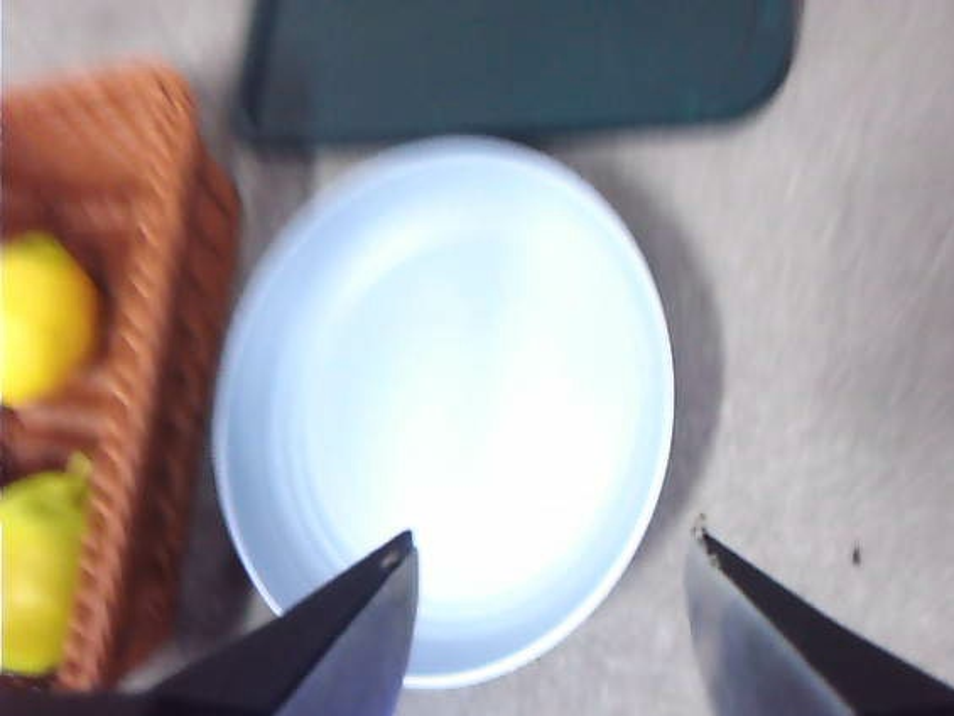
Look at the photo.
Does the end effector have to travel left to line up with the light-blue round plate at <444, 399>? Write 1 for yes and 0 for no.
1
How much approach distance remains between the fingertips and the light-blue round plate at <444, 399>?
The light-blue round plate at <444, 399> is 0.187 m ahead.
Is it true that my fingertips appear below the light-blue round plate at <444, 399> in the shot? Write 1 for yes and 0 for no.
1.
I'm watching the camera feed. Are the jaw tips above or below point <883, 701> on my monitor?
In the frame, the jaw tips are above point <883, 701>.
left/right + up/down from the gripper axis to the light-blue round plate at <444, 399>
In the gripper's own frame, pointing the fingers straight at the light-blue round plate at <444, 399> calls for a shift of 0.045 m to the left and 0.039 m down.
